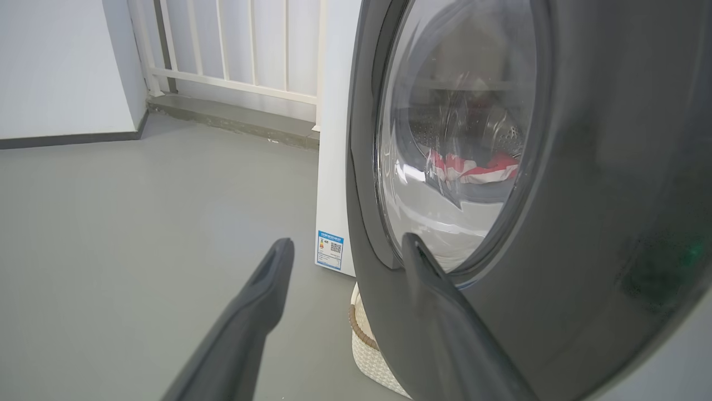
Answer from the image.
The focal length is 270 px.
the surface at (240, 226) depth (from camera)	31.3 inches
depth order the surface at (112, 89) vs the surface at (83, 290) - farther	the surface at (112, 89)
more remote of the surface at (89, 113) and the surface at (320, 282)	the surface at (89, 113)
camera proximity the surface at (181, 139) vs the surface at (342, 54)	the surface at (342, 54)
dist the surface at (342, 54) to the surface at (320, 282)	19.4 inches
